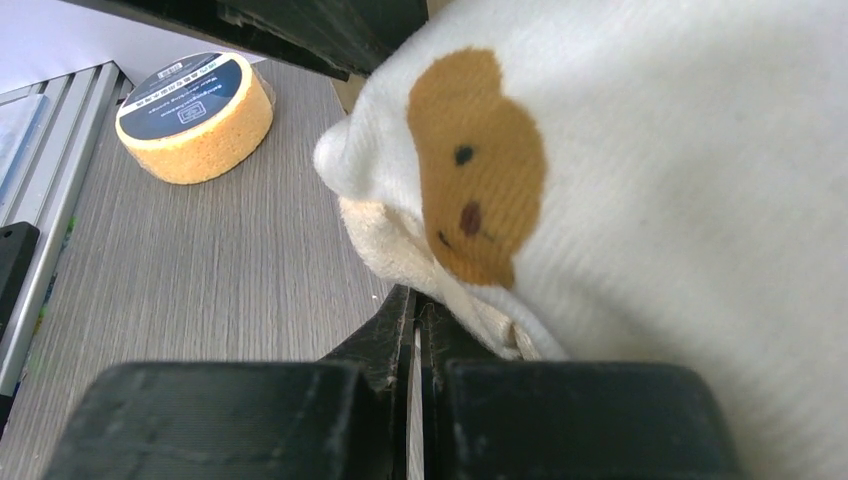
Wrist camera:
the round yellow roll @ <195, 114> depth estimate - 29.8 cm.
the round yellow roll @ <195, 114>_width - 10.2 cm.
